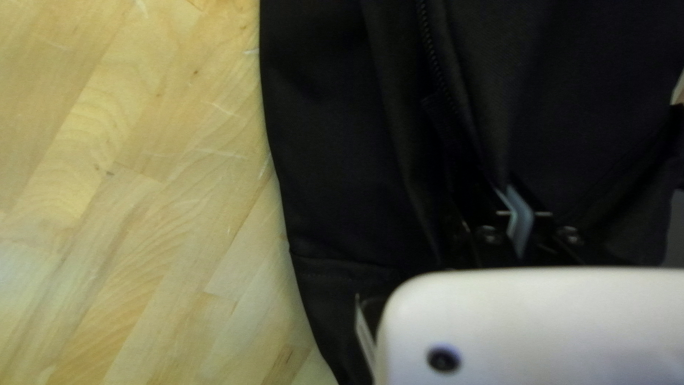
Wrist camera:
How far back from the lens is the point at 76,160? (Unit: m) 0.198m
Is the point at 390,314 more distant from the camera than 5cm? yep
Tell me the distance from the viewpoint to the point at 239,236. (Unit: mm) 256mm
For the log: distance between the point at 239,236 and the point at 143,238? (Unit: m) 0.059m
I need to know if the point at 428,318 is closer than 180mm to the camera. yep
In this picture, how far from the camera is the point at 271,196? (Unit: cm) 25.9cm
